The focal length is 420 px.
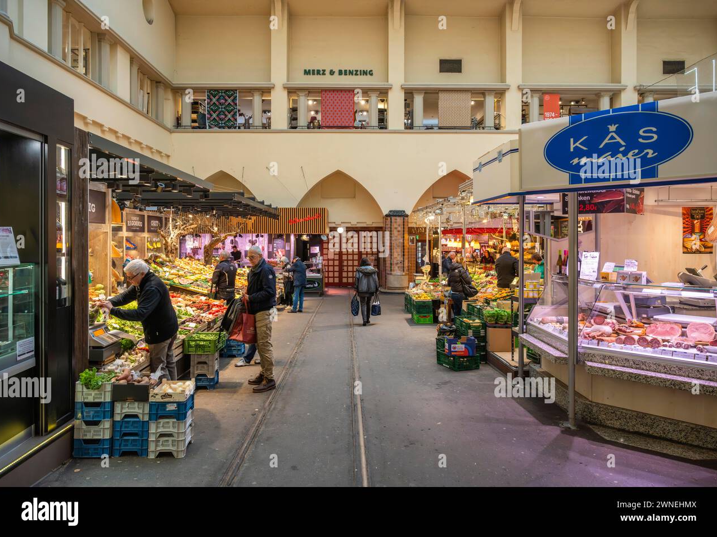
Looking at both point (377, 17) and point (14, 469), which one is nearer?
point (14, 469)

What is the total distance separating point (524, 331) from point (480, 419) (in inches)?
70.5

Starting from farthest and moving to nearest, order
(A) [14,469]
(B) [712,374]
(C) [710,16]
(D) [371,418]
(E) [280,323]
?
(C) [710,16]
(E) [280,323]
(D) [371,418]
(B) [712,374]
(A) [14,469]

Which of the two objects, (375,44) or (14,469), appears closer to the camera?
(14,469)

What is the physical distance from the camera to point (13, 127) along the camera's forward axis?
10.2ft

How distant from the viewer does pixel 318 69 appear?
56.4ft

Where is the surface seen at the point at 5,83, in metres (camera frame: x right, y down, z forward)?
(-2.48, -1.30, 2.93)

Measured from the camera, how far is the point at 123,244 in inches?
361

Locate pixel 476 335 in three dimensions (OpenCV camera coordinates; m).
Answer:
(1.94, 1.10, 6.85)

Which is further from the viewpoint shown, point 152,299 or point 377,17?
point 377,17

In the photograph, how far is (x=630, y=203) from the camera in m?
7.70

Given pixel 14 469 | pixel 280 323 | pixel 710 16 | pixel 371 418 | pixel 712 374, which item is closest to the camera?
pixel 14 469

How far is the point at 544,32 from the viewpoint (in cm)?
1718

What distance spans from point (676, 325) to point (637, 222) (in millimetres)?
7137

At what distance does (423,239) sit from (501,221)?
694 centimetres

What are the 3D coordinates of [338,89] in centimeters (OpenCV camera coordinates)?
(-80, -729, 1692)

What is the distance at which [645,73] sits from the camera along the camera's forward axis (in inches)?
673

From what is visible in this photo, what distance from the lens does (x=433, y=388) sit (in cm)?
550

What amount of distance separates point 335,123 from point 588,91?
1040 centimetres

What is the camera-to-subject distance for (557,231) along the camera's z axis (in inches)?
414

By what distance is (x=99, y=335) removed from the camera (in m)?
4.42

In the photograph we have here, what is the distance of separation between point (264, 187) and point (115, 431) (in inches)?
575
